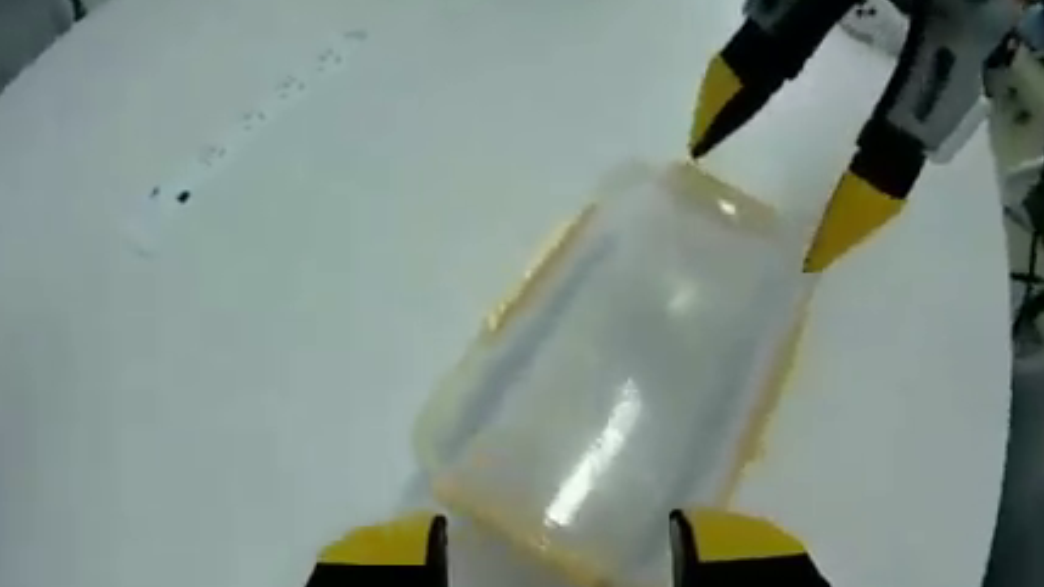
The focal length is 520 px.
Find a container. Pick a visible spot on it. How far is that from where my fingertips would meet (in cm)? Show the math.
Where the fingertips would meet: pixel (553, 474), depth ≈ 12.4 cm
Container: pixel (607, 405), depth ≈ 25.0 cm
Forward = object depth - fingertip depth = 25.0 - 12.4 = 12.6 cm
Right of the fingertips ≈ 2.4 cm
Down from the fingertips ≈ 1.4 cm
Total distance = sqrt(forward^2 + right^2 + down^2) = sqrt(12.6^2 + 2.4^2 + 1.4^2) = 12.9 cm
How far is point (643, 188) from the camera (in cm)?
32.6
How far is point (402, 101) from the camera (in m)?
0.355
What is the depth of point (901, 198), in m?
0.153
